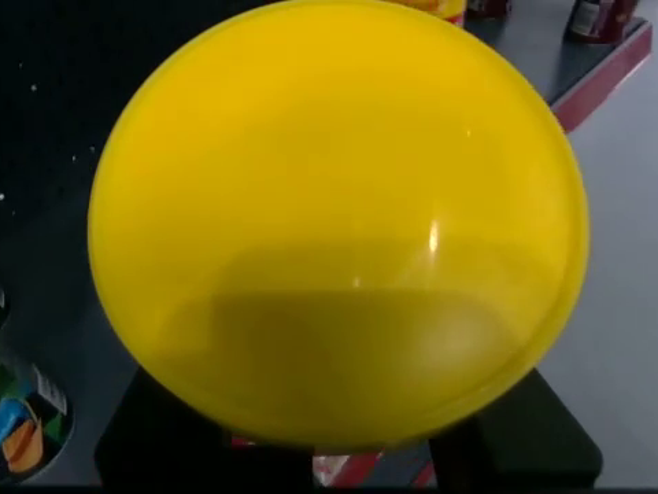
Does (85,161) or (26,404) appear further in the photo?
(85,161)

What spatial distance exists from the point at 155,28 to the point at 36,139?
0.164 metres

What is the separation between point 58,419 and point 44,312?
0.115 meters

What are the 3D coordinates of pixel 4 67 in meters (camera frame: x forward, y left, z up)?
(0.364, 0.282, 0.156)

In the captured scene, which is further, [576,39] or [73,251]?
[576,39]

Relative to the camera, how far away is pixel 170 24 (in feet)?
1.497

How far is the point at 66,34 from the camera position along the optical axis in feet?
1.274

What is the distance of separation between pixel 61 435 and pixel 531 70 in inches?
23.40

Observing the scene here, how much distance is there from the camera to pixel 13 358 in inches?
9.17

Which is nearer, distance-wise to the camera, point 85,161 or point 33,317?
point 33,317

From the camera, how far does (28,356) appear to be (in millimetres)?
313

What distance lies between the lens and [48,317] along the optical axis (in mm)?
337

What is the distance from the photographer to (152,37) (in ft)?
1.466

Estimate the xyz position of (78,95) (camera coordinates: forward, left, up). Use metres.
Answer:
(0.416, 0.244, 0.148)

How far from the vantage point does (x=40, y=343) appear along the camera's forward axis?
32.0 cm

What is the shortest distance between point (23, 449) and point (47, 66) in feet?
1.084

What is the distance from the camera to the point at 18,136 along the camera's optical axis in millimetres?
391
